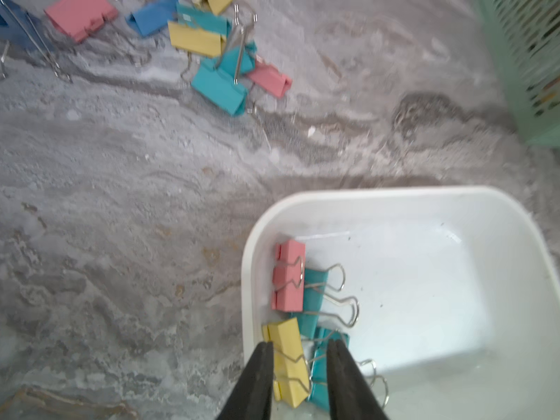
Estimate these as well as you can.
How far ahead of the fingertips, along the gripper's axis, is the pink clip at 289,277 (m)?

0.072 meters.

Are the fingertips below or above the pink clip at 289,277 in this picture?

In the picture, the fingertips are below the pink clip at 289,277.

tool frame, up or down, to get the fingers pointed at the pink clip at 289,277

In the gripper frame, pointing straight at the pink clip at 289,277 requires the gripper to move down.

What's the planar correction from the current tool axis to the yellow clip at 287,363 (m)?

The gripper should go 0.008 meters left and 0.068 meters down.

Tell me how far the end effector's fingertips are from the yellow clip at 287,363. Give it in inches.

It's 3.1 inches.

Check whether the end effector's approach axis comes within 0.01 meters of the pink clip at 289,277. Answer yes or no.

No.

